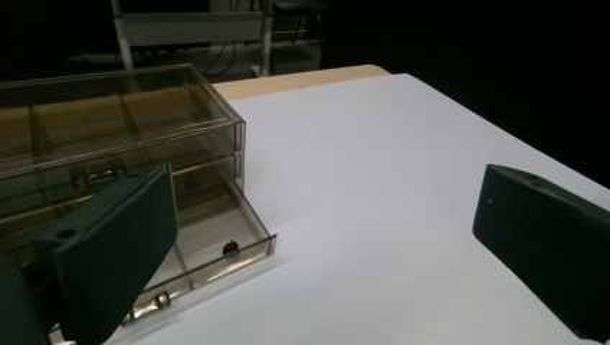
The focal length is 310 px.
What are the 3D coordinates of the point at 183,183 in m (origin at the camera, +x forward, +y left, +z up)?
(0.276, 0.108, -0.009)

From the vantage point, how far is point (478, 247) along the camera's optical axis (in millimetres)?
341

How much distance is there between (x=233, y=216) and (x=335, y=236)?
10.7 centimetres

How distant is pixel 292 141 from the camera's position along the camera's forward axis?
43.5 cm

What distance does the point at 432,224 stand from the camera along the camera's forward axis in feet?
1.17

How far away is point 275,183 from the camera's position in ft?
1.21

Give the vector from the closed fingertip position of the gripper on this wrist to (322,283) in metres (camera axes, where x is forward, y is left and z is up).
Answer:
(0.170, -0.006, -0.098)

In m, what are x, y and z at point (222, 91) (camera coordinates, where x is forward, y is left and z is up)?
(0.526, 0.140, 0.138)

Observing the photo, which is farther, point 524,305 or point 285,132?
point 285,132

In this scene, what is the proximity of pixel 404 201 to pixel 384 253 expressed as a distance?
8.8 cm

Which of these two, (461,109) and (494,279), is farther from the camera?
(461,109)

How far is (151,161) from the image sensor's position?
0.24 metres

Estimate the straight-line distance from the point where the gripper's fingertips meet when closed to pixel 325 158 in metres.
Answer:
0.31

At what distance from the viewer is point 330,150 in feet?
1.42

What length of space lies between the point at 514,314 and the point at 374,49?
1.39 metres

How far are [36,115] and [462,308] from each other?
425mm

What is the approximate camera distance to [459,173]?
0.44m

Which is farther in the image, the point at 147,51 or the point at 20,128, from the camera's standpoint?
the point at 147,51

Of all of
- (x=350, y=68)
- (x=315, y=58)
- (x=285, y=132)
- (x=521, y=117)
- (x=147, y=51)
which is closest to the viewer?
(x=285, y=132)

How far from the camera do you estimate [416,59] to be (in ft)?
4.10

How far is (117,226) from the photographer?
0.07 metres

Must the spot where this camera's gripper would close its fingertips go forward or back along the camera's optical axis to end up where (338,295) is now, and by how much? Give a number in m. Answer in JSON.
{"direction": "forward", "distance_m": 0.163}

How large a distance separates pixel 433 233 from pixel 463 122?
0.30 m

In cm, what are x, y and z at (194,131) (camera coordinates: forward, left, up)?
(25.0, 8.8, 3.3)

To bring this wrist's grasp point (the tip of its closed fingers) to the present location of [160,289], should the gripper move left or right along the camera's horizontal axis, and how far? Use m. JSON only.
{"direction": "left", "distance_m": 0.117}

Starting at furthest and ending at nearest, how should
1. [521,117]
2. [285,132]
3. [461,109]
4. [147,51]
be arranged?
[147,51] > [521,117] > [461,109] > [285,132]

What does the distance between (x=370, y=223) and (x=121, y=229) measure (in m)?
0.30
